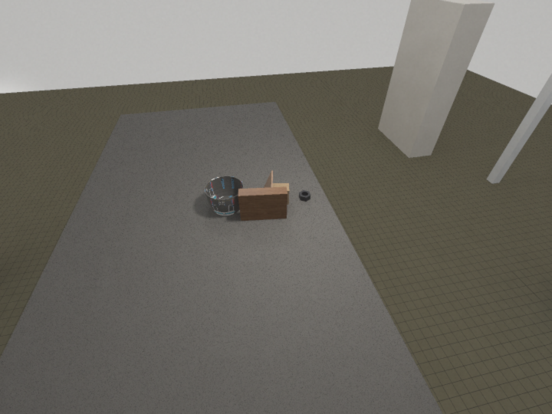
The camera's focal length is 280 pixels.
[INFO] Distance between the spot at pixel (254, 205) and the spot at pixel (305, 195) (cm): 23.2 cm
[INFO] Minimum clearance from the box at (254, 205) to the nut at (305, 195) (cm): 8.1 cm
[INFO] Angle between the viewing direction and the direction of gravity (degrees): 48°
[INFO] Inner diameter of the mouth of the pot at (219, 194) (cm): 12.8 cm
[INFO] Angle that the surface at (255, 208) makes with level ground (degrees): 90°
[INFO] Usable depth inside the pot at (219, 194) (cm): 8.0 cm
